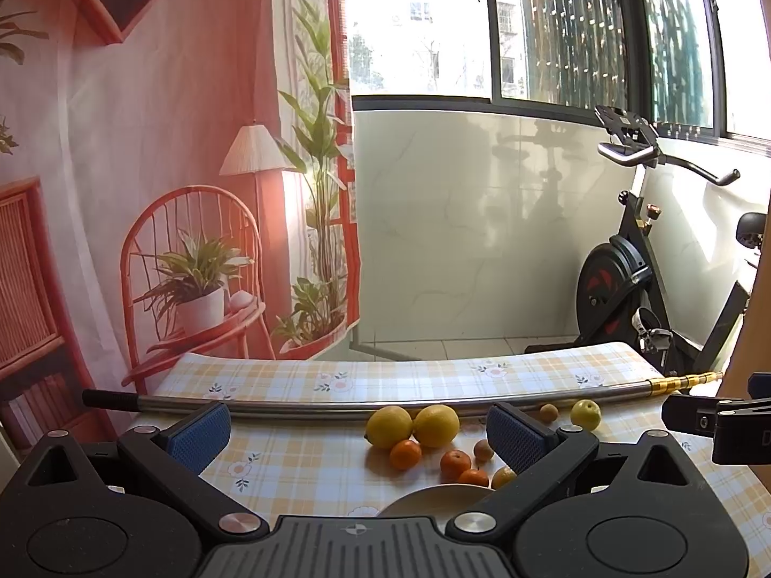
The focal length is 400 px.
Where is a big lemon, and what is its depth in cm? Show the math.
Pixel: (437, 423)
Edge pixels: (436, 404), (436, 447)
Size in the image = 447 - 404 = 43 px
Real size: about 5.6 cm
Depth = focal length * real size / size in the image = 400 * 5.6 / 43 = 52.1 cm
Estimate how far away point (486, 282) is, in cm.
165.5
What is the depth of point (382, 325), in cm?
173.0
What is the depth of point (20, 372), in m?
0.506
